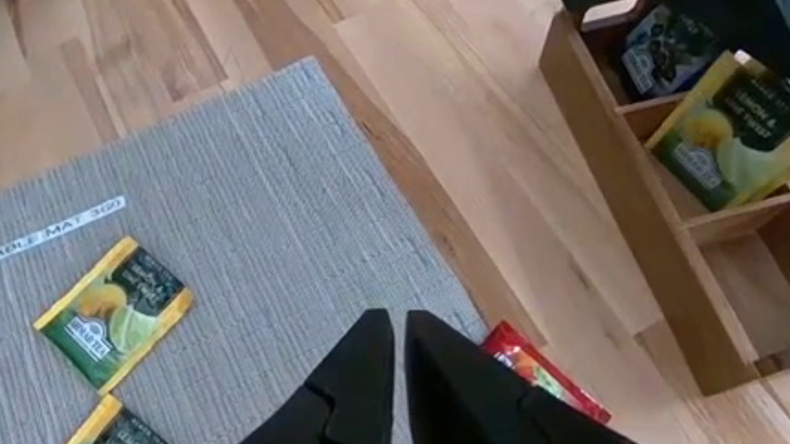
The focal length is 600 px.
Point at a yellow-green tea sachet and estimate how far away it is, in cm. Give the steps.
Position in the image: (735, 131)
Opposite edges: (692, 90), (784, 182)
Apparent span = √((784 - 692)² + (182 - 90)²) = 130 px
Actual span ≈ 6.9 cm
Distance from the camera = focal length × actual span / apparent span = 600 × 6.9 / 130 = 31.8 cm
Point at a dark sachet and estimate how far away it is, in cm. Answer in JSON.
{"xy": [664, 50], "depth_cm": 36.6}
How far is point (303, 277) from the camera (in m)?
0.357
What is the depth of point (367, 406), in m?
0.068
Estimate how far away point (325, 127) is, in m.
0.405
